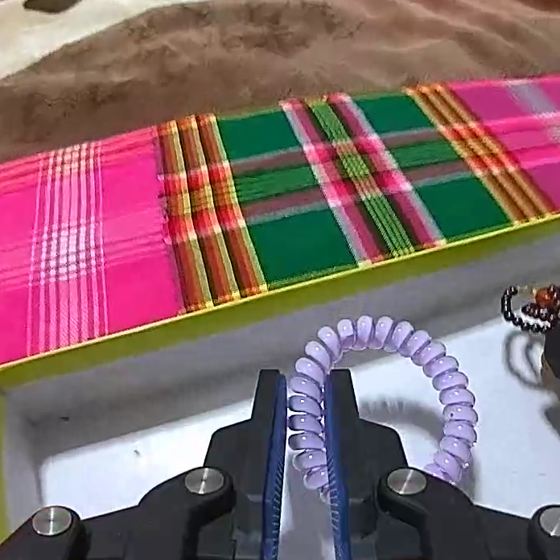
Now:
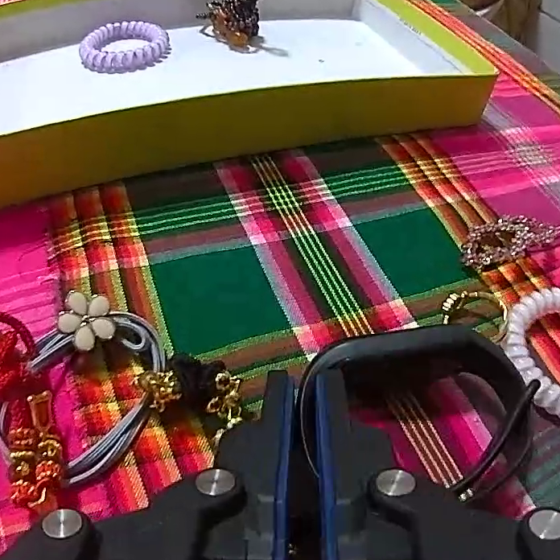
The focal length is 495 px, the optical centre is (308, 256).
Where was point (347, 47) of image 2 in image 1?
out of view
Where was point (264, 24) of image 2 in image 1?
out of view
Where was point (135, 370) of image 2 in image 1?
out of view
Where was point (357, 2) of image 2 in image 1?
out of view
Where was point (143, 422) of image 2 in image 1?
out of view
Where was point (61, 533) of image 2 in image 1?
on the gripper
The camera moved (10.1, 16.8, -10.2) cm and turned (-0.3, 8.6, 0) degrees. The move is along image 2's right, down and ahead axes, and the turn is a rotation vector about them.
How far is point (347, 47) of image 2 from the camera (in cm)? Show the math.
Same point in image 1: out of view, so can't triangulate
Depth ≈ 28.5 cm
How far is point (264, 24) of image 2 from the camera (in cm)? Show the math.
Same point in image 1: out of view, so can't triangulate
Depth ≈ 29.0 cm
